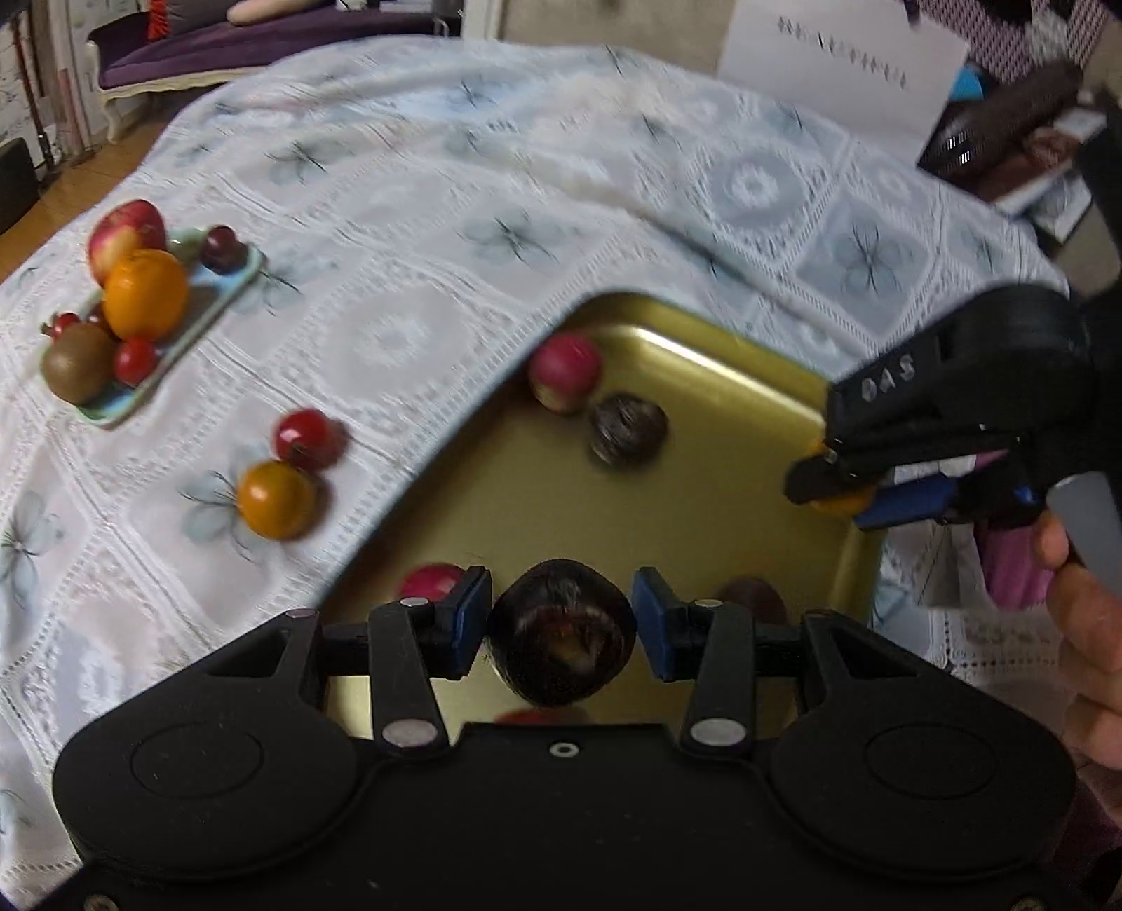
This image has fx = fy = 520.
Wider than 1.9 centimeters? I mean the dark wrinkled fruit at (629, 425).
yes

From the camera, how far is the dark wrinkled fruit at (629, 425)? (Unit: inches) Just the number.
10.3

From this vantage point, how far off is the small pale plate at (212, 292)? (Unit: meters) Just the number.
0.316

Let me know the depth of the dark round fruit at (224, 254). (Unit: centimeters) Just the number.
31.3

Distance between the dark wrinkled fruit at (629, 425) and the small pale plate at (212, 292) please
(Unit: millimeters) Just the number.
324

